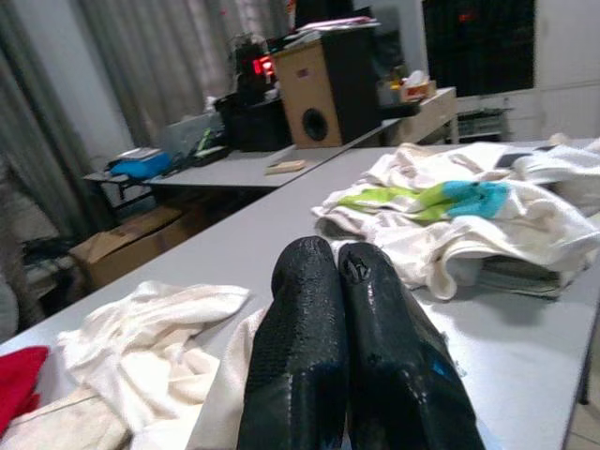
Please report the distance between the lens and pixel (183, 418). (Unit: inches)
11.6

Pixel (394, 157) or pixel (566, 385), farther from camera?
pixel (394, 157)

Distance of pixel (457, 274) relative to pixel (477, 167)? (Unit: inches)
12.1

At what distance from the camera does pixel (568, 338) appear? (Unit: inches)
14.0

